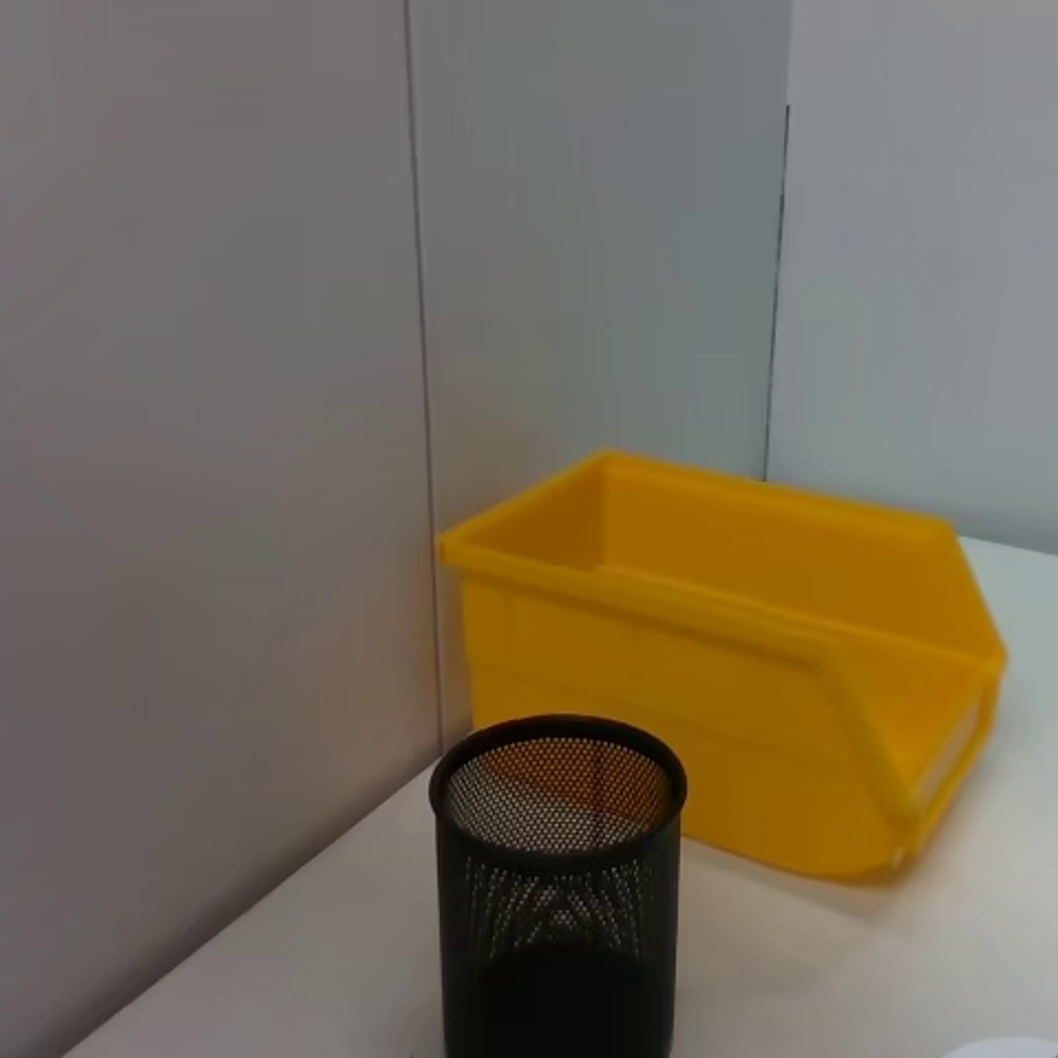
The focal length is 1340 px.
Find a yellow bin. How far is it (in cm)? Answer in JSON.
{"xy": [798, 639], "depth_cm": 49.9}
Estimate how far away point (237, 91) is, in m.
0.451
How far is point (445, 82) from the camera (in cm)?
55.0
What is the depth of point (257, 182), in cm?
46.7
